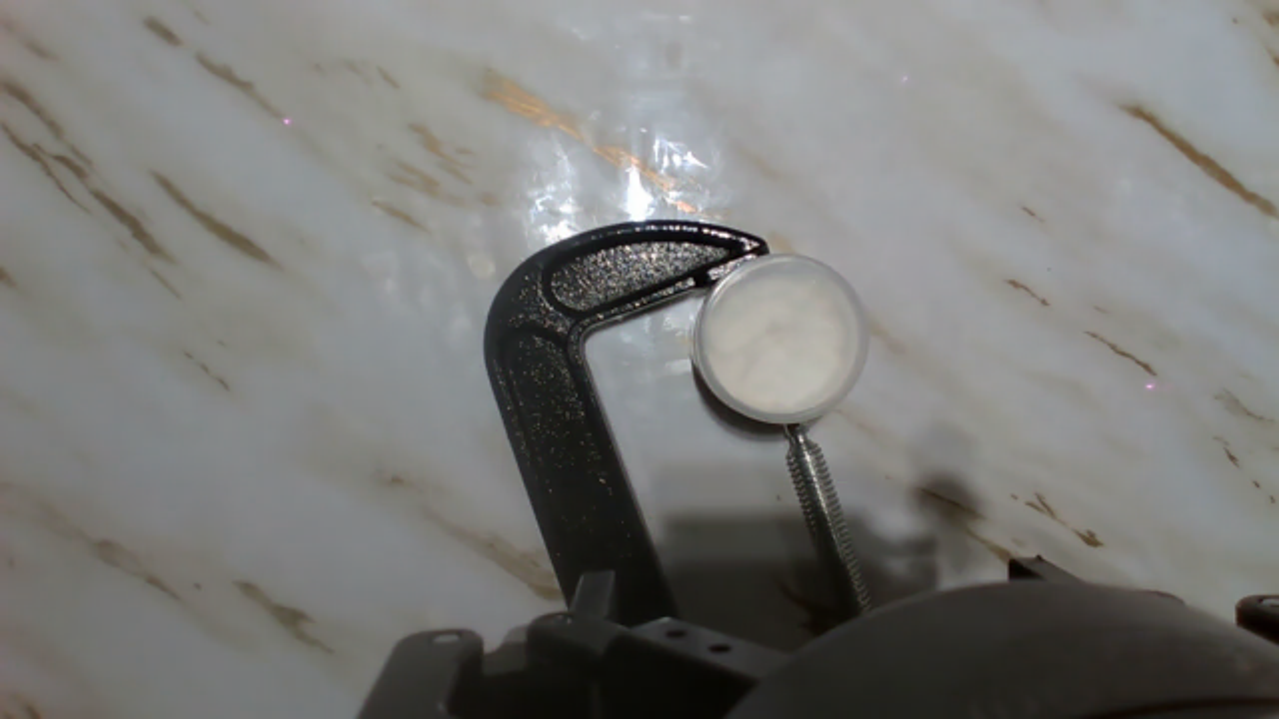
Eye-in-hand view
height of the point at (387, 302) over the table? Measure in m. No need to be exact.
0.00
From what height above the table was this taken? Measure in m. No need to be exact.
0.42
